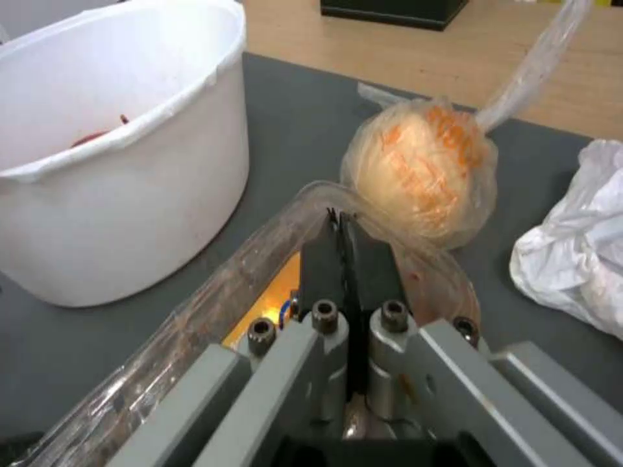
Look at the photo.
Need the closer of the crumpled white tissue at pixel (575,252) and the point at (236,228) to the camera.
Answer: The crumpled white tissue at pixel (575,252) is the nearer one.
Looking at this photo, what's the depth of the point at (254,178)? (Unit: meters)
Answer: Maybe 0.277 metres.
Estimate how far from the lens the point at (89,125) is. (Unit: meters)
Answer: 0.301 metres or so.
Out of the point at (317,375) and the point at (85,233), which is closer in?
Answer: the point at (317,375)
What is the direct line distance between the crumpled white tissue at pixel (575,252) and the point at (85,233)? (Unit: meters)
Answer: Looks like 0.258 metres.
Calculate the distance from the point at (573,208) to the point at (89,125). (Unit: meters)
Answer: Around 0.388 metres.
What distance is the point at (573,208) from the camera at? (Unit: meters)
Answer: I'd say 0.176 metres.
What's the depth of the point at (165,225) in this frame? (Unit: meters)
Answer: Approximately 0.190 metres.
